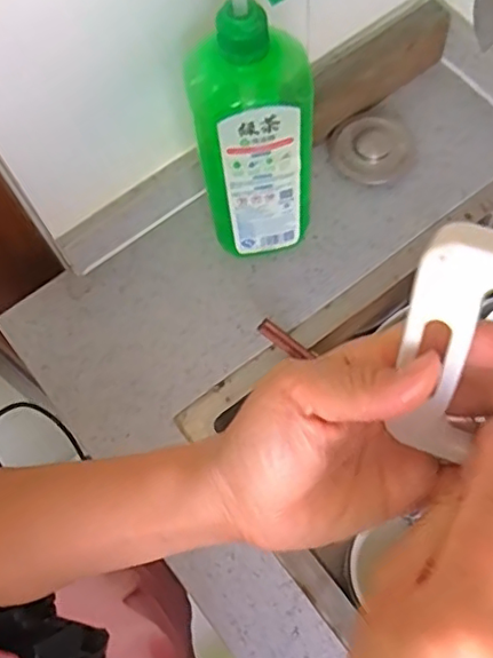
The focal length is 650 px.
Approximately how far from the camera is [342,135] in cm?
68.7

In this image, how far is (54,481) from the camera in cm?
30.4

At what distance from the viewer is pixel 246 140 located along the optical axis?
494mm

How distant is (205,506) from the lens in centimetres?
27.8

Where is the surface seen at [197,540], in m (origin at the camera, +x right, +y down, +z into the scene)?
(-0.022, 0.096, 0.290)

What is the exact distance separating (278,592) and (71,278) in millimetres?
347

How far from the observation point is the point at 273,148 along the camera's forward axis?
50.7 centimetres

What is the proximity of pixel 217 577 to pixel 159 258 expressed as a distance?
1.004ft

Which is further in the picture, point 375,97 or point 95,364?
point 375,97

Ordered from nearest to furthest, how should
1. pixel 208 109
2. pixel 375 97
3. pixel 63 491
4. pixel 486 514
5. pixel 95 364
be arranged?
pixel 486 514
pixel 63 491
pixel 208 109
pixel 95 364
pixel 375 97

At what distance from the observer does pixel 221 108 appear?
0.497 m

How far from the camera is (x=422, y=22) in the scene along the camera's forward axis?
26.41 inches

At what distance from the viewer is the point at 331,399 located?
0.245 meters

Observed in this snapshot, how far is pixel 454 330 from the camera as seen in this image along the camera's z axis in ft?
0.741

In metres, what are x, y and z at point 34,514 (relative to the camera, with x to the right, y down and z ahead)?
(-0.097, 0.085, 0.298)

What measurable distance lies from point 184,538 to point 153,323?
0.351 metres

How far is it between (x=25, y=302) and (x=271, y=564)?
1.094 ft

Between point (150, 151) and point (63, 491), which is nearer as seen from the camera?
point (63, 491)

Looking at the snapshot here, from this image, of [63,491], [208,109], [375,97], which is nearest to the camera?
[63,491]

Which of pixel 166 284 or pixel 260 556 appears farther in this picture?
pixel 166 284

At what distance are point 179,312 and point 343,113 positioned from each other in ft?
0.865

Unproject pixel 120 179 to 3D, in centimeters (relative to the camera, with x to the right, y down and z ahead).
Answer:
(-11.4, -13.5, 61.9)

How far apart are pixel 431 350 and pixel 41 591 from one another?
224mm
